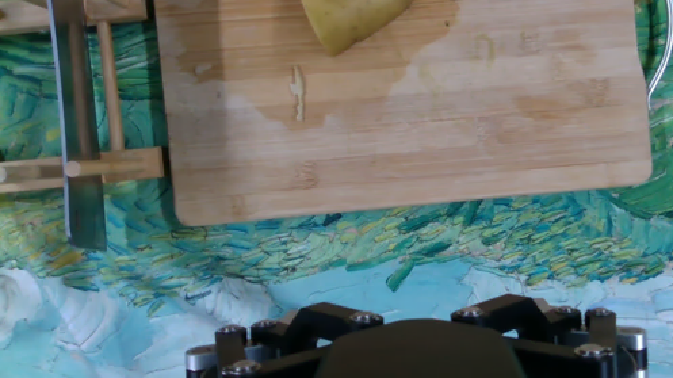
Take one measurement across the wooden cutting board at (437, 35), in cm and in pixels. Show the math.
Physical size: about 31.8 cm
Edges: (162, 58), (634, 19)
Size in pixels = sqrt((634 - 162)^2 + (58 - 19)^2) = 474 px
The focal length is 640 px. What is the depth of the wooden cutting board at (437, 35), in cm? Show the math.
Distance = focal length * physical size / size in pixels = 640 * 31.8 / 474 = 42.9 cm
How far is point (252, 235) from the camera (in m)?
0.44
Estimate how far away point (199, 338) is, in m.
0.43
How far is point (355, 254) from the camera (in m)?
0.44
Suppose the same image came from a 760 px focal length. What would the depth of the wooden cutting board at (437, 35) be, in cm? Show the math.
Distance = focal length * physical size / size in pixels = 760 * 31.8 / 474 = 51.0 cm
